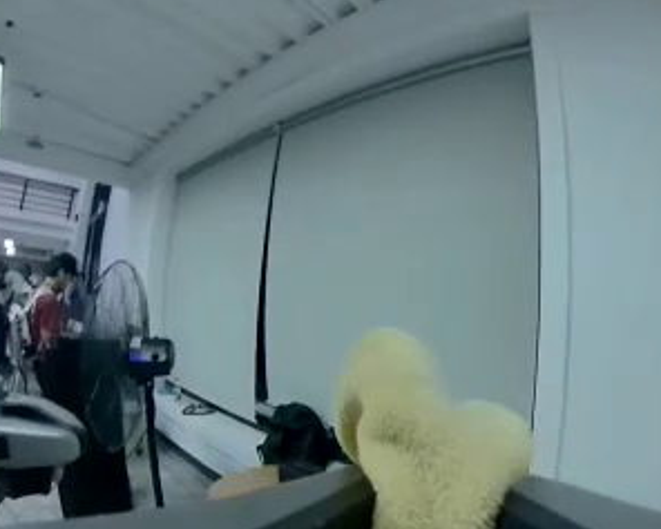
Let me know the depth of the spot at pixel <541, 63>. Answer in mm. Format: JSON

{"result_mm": 1113}

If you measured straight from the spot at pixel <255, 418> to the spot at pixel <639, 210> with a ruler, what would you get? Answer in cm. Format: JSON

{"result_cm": 250.8}

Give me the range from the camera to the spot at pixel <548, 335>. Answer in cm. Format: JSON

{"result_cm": 95.7}

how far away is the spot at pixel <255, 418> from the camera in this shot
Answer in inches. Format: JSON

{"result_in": 90.6}

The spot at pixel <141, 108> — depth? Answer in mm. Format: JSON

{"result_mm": 3051}

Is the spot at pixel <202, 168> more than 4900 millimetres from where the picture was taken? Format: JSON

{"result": false}

